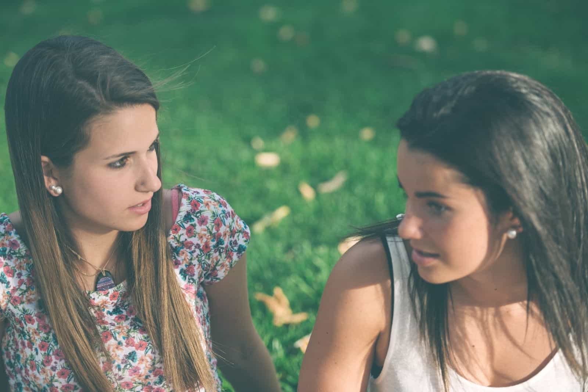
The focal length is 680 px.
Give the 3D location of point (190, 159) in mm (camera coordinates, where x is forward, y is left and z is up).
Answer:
(4574, 699, 247)

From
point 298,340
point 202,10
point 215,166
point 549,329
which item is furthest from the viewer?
point 202,10

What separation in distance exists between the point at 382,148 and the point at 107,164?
9.58 ft

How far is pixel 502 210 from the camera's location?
1.67 meters

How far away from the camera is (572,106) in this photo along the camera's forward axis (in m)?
5.05

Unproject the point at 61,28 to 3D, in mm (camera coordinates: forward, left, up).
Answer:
(6828, 2342, 1693)

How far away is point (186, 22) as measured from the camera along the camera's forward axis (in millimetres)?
7145

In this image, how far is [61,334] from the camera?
6.77 feet

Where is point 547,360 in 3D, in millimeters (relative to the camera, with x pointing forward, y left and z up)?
(1982, -742, -482)

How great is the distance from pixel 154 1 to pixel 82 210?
20.7ft

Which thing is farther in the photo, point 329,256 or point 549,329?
point 329,256

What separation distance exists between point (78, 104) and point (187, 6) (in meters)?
6.03

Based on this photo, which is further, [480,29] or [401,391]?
[480,29]

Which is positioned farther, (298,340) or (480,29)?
(480,29)

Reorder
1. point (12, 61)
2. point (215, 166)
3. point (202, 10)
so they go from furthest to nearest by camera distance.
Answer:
point (202, 10) > point (12, 61) > point (215, 166)

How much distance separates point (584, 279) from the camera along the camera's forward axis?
6.15ft

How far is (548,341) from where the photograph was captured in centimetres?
198

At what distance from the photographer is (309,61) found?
6199 millimetres

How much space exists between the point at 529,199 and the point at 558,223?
15 centimetres

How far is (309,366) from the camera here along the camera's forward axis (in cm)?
205

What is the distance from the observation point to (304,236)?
12.1 ft

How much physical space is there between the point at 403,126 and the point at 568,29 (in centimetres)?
590

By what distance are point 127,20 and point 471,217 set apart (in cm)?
638
